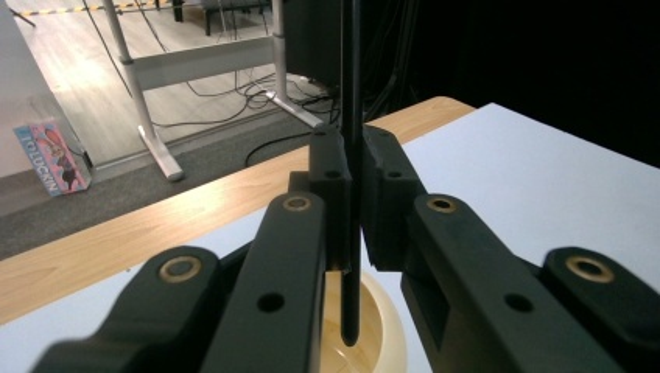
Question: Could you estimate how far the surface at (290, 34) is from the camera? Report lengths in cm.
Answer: 208.2 cm or so.

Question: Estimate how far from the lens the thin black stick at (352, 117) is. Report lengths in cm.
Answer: Somewhere near 10.7 cm.

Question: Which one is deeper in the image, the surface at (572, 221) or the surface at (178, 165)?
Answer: The farther one is the surface at (178, 165).

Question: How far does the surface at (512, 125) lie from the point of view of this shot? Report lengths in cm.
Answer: Roughly 53.5 cm from the viewpoint.

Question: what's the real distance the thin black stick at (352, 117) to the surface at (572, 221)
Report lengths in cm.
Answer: 36.5 cm or so.

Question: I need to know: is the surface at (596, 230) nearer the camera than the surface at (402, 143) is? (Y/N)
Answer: Y

